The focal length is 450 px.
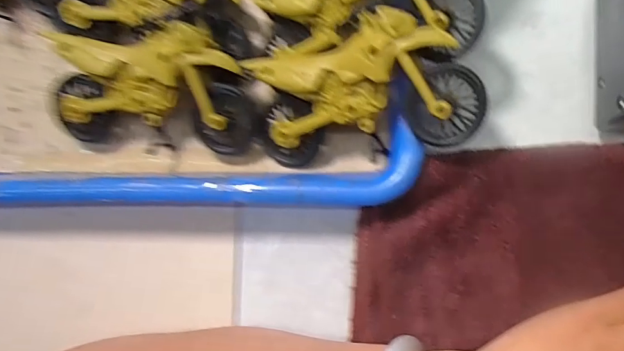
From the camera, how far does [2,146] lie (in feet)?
0.999

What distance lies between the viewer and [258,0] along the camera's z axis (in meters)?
0.242

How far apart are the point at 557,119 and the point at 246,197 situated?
169mm

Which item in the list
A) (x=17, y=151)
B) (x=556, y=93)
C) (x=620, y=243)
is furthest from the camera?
(x=17, y=151)

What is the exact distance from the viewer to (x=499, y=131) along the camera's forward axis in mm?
239

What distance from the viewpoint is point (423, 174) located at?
22.5cm

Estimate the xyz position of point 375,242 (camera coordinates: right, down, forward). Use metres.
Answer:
(0.034, 0.035, 0.233)

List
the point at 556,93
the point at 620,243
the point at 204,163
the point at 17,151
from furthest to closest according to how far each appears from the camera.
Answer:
1. the point at 17,151
2. the point at 204,163
3. the point at 556,93
4. the point at 620,243

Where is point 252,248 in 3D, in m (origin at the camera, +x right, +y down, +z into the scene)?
(-0.033, 0.042, 0.260)

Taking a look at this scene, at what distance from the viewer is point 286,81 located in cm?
22.9

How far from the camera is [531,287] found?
222mm

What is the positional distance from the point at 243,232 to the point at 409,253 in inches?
3.77

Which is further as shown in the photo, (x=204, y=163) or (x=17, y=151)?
(x=17, y=151)

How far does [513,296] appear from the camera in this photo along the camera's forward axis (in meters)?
0.224

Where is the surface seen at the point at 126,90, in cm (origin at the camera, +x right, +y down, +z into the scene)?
(-9.9, -4.5, 25.3)

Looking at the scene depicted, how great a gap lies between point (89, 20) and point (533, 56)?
249 millimetres

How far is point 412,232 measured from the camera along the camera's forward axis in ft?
0.751

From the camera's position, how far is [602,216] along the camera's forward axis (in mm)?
216

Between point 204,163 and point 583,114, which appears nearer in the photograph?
point 583,114

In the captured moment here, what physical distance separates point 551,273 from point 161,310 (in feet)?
2.254

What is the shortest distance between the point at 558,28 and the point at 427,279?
15.3cm

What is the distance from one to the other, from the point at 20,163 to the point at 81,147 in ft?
0.153
